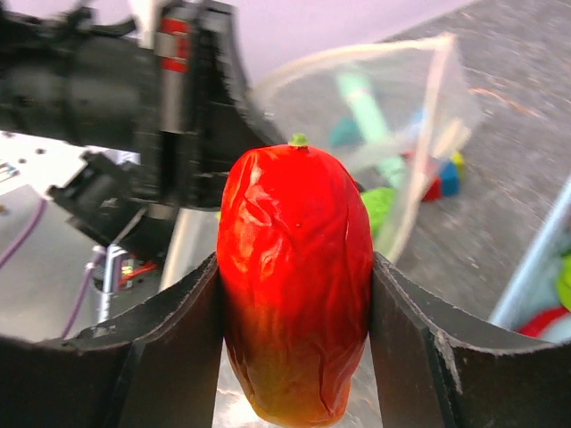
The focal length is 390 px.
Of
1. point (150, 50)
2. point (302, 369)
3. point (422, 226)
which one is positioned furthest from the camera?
point (422, 226)

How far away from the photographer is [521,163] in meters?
0.396

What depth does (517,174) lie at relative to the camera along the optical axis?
0.391 metres

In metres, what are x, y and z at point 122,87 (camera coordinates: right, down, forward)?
(-0.074, -0.057, 0.178)

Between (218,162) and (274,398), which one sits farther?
(218,162)

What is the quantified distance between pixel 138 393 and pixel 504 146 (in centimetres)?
45.2

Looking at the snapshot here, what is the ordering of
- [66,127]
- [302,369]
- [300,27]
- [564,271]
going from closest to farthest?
1. [302,369]
2. [66,127]
3. [564,271]
4. [300,27]

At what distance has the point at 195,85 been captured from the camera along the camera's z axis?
169 mm

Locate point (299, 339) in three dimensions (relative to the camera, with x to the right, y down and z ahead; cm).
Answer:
(0.4, 3.7, 11.2)

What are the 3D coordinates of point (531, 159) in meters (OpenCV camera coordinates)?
(0.260, -0.058, 0.394)

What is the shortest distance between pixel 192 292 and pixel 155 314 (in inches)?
0.59

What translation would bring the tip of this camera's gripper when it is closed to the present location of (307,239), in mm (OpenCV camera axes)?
(2, -10, -41)

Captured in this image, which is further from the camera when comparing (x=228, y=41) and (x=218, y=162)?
(x=218, y=162)

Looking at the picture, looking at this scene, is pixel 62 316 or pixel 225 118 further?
pixel 62 316

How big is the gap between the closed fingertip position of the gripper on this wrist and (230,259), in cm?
4.1

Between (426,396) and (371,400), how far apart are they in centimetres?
28.5

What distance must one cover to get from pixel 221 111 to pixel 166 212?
0.195 feet

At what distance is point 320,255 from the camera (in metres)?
0.109

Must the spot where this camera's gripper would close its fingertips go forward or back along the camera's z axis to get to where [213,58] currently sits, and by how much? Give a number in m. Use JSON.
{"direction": "forward", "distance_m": 0.022}

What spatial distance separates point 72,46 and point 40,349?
175 millimetres

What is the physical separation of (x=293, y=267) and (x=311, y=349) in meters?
0.026

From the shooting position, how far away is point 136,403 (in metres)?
0.063

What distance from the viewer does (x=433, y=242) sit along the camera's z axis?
38.2 cm

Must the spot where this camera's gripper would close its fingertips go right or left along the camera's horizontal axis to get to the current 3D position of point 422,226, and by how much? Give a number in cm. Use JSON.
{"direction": "right", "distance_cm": 13.8}

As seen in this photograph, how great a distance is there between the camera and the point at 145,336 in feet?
0.231

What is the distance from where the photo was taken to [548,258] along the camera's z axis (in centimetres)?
32.3

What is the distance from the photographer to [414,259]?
0.380 metres
